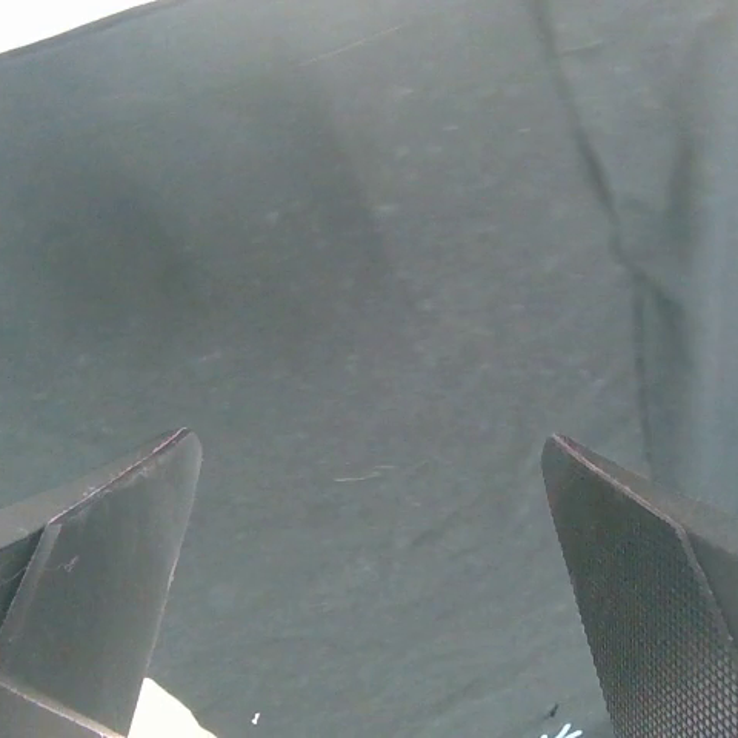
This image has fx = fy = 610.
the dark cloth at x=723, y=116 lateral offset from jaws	right 11.8 cm
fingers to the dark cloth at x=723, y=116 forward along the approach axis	11.2 cm
